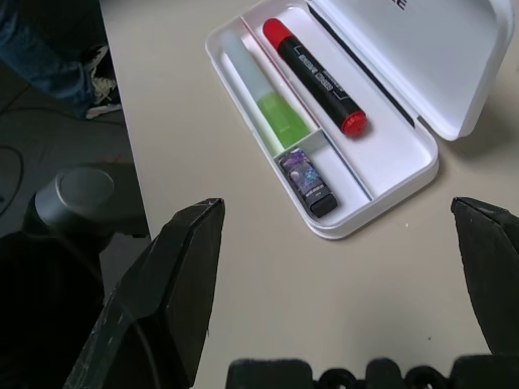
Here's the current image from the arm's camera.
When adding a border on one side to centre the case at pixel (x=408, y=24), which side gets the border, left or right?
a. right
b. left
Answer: a.
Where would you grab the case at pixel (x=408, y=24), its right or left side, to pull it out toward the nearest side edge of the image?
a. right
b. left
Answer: a.
